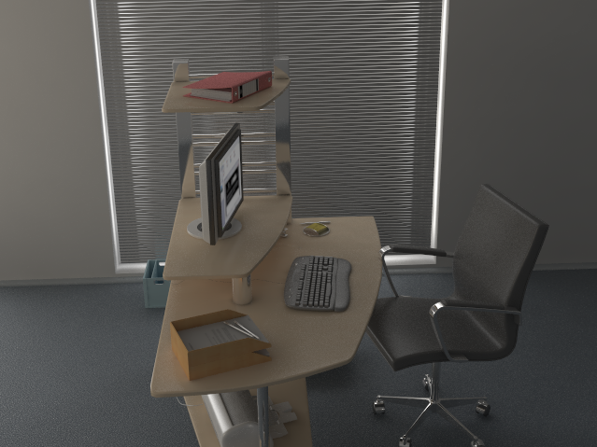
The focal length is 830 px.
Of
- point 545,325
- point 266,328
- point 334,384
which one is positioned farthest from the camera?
point 545,325

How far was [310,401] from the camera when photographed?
4.02 m

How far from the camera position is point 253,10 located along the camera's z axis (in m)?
4.61

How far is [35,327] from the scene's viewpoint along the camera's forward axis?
467 cm

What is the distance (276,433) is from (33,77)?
254cm

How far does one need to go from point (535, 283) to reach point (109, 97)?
2.78 m

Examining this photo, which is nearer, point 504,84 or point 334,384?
point 334,384

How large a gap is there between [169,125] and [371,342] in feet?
5.62

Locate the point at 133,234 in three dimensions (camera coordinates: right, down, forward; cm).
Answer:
(-103, 7, 512)

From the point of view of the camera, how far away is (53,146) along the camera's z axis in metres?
4.80

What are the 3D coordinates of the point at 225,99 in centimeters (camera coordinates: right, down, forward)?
(-31, -53, 347)

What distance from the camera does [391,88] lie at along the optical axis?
4.83 m

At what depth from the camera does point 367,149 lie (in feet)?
16.3

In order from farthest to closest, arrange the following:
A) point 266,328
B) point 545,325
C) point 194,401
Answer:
point 545,325, point 194,401, point 266,328

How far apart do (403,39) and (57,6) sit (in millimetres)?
1951

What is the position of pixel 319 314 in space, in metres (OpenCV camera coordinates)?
(0.08, 0.36, 3.32)

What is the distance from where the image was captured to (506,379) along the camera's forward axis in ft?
13.7

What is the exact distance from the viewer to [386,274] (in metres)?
3.79

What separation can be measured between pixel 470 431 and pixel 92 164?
259 centimetres

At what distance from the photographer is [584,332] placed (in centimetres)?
458

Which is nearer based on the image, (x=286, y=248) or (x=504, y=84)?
(x=286, y=248)

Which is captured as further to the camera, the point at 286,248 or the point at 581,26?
the point at 581,26

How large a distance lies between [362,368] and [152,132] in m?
1.84
